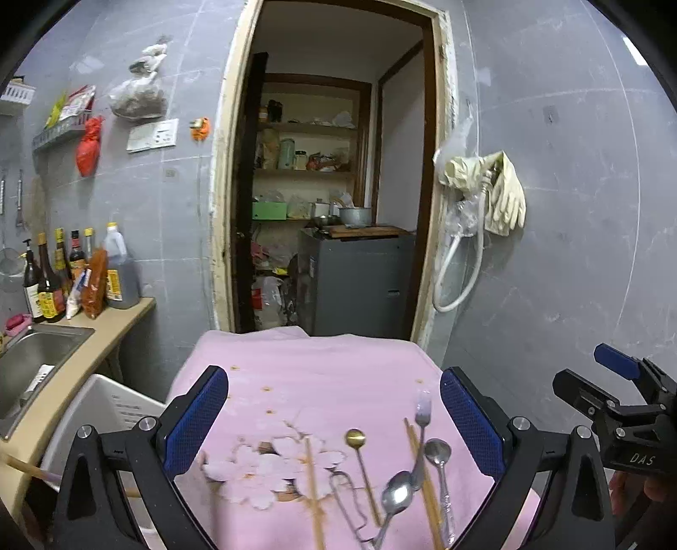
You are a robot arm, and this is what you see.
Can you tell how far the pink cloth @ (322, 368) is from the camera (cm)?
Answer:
45.5
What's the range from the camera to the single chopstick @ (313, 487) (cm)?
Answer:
24.2
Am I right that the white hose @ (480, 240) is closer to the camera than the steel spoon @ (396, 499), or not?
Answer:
No.
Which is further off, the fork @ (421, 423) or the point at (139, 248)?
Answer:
point at (139, 248)
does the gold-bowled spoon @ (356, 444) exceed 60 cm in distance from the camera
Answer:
No.
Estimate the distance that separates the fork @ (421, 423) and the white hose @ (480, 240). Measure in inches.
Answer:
23.1
